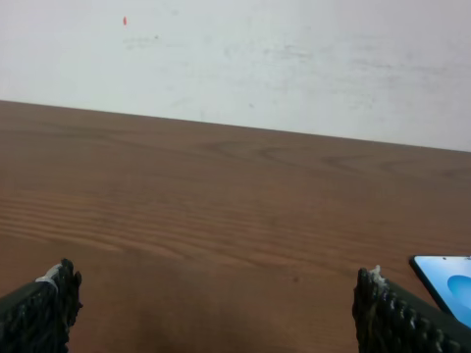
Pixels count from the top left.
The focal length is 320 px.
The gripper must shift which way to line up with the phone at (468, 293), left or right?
right
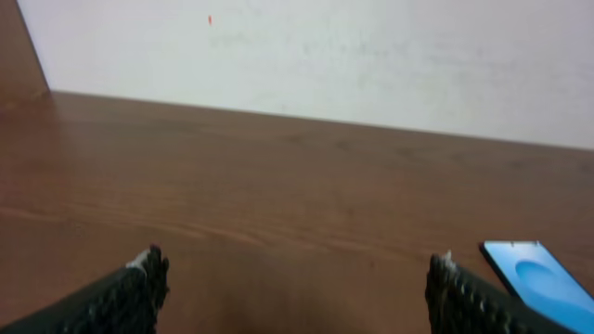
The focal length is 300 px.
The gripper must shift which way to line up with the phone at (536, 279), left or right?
right
